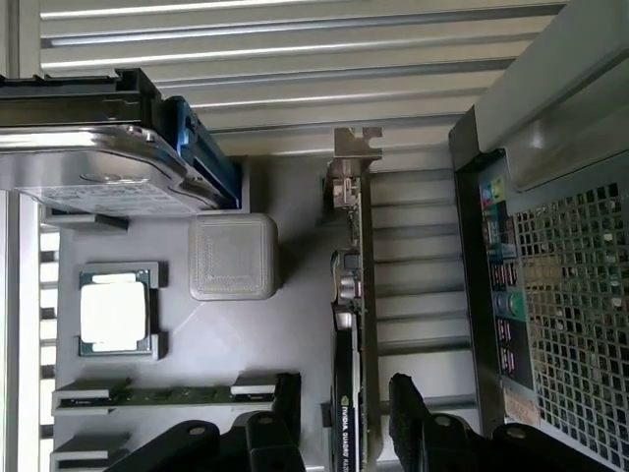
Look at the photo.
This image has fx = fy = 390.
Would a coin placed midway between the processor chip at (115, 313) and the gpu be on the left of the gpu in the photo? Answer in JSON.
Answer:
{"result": "yes"}
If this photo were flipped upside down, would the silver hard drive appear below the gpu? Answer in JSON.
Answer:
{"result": "yes"}
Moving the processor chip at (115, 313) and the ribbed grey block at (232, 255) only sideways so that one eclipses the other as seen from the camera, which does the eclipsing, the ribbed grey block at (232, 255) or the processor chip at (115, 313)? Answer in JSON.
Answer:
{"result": "the ribbed grey block"}
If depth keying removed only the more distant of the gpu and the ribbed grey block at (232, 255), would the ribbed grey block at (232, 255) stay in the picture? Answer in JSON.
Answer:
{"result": "yes"}
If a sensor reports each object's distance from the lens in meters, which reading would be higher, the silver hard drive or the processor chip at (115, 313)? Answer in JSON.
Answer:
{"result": "the processor chip"}
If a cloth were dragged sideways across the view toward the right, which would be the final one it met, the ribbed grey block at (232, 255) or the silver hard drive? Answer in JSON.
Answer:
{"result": "the ribbed grey block"}
